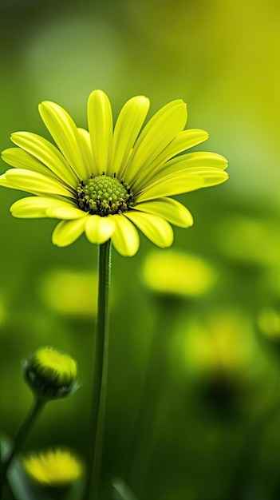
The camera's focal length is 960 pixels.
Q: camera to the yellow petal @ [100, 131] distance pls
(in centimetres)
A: 26.2
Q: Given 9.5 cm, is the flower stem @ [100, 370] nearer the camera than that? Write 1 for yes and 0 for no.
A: 0
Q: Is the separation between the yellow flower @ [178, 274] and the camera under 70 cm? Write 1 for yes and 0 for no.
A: 1
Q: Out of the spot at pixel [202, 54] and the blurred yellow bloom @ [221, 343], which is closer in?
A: blurred yellow bloom @ [221, 343]
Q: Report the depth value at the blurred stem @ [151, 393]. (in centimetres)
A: 32.2
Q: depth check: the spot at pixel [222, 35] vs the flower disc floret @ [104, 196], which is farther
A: spot at pixel [222, 35]
